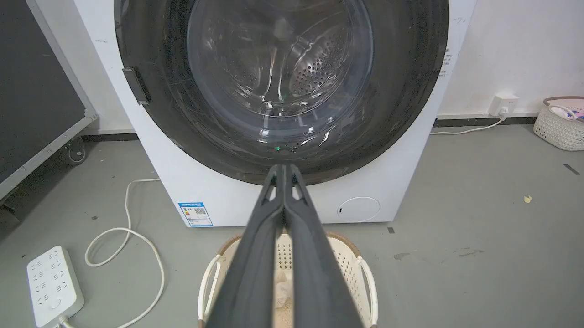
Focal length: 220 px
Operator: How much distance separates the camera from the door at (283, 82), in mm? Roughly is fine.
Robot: The range from the camera to the door at (283, 82) is 419 millimeters.
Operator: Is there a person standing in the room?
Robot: No, there's nobody in view.
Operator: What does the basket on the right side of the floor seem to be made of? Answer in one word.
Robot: Plastic
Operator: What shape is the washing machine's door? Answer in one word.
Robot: Round
